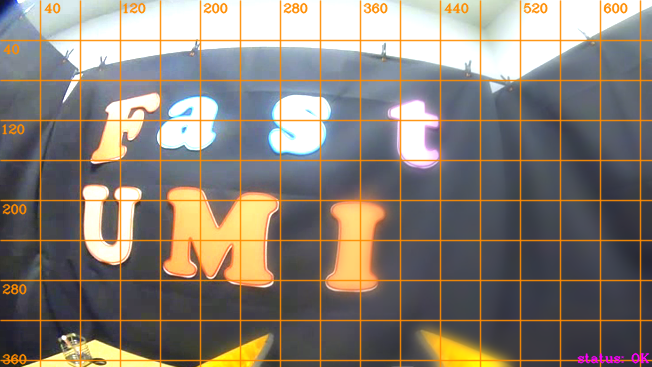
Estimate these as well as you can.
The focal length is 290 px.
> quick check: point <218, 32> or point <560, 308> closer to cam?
It looks like point <560, 308> is nearer.
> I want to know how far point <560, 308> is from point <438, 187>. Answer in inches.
Roughly 22.8 inches.
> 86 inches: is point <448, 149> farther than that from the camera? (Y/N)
N.
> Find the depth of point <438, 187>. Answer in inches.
That's 34.0 inches.
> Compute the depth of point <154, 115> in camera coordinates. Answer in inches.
That's 33.9 inches.
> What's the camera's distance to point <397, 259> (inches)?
Its depth is about 31.9 inches.
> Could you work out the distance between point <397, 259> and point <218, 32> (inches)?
roughly 61.4 inches
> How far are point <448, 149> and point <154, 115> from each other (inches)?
That's roughly 41.0 inches.
